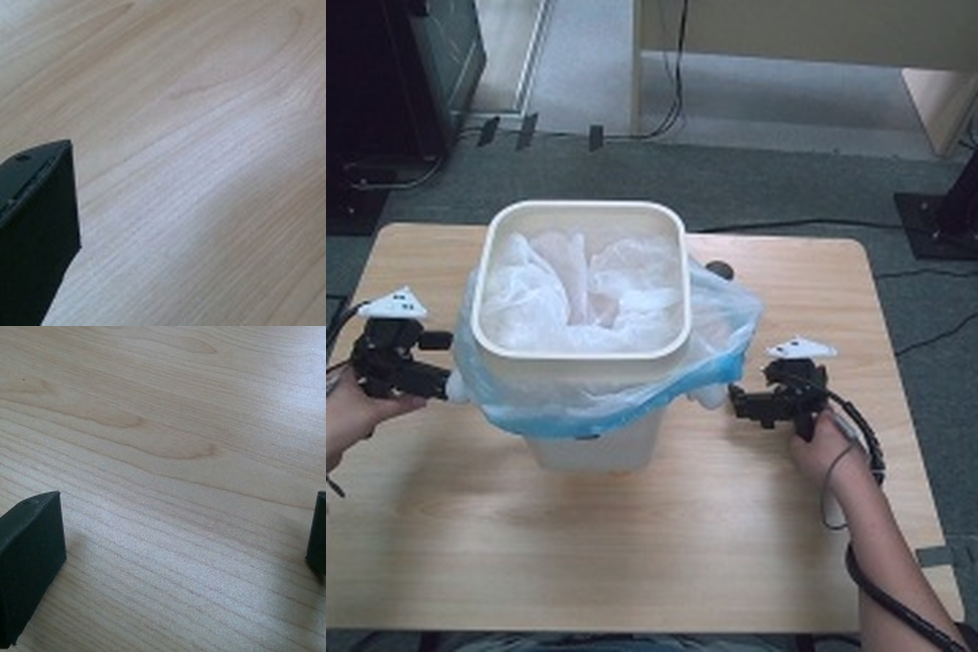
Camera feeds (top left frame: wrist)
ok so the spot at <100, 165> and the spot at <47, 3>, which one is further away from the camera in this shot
spot at <47, 3>
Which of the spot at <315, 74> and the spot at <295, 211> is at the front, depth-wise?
spot at <295, 211>
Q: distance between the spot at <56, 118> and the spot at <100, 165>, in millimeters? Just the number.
30
